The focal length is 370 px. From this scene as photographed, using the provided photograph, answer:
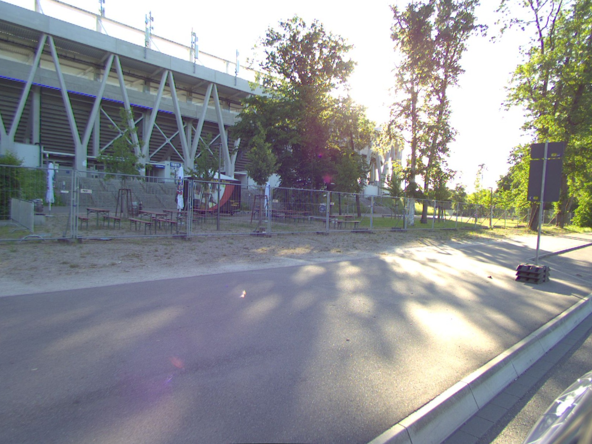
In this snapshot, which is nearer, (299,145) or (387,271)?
(387,271)

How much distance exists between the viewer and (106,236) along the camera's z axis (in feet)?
38.9

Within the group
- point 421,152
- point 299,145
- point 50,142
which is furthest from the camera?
point 50,142

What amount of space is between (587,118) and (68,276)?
112 feet

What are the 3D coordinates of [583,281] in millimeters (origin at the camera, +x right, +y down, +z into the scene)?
(6102, 1224, 8260)

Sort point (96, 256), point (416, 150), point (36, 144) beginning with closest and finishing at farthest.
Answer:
1. point (96, 256)
2. point (416, 150)
3. point (36, 144)

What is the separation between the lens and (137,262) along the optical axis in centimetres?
756

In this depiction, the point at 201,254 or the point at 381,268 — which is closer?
the point at 381,268

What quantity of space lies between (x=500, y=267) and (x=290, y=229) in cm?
1025

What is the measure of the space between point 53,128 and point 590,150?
231ft

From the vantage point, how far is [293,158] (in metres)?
32.5

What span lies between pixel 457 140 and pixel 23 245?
95.7ft

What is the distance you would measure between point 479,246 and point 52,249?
48.6 feet

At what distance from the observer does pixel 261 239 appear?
12972 millimetres

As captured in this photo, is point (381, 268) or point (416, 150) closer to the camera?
point (381, 268)

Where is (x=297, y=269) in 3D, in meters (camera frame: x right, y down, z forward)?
(0.02, 0.98, 7.91)

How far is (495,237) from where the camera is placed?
20448 mm

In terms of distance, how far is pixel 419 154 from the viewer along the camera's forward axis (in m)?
34.3

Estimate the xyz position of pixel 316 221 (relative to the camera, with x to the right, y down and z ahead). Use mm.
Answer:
(1470, -54, 27121)

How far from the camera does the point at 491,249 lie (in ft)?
47.4

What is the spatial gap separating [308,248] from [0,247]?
811 centimetres

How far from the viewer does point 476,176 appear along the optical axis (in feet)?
169

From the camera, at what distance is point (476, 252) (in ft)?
43.0
